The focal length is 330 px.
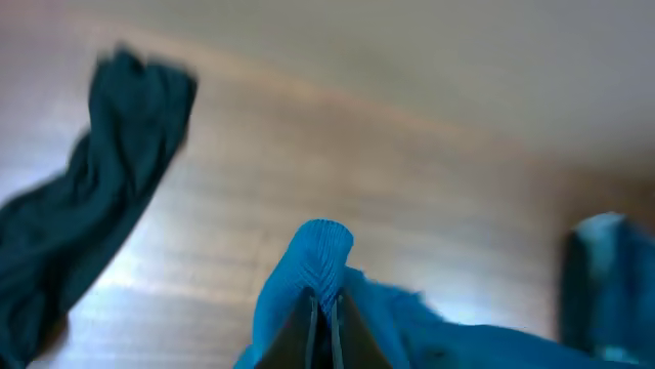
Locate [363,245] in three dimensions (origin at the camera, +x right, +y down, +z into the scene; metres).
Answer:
(0.054, 0.092, 0.511)

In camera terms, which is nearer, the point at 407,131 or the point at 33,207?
the point at 33,207

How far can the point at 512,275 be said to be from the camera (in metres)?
0.58

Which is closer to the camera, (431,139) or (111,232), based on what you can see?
(111,232)

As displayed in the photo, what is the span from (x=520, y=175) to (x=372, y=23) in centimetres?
44.3

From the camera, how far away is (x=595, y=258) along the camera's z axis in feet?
1.95

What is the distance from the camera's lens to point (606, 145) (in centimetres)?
65.0

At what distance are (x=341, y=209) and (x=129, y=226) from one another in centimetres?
29.2

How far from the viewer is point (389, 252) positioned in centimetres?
52.1

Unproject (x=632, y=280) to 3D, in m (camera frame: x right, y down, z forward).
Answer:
(0.507, 0.158, 0.547)

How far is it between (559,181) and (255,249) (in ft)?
2.10

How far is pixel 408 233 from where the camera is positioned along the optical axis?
543 mm

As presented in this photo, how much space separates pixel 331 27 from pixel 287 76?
0.452 ft

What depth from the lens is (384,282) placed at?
1.650 feet

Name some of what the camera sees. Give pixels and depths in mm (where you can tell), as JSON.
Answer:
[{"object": "blue T-shirt", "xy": [319, 251]}, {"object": "long dark garment", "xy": [102, 195], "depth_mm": 393}]

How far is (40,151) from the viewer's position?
42.3 centimetres

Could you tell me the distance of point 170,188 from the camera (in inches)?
17.94
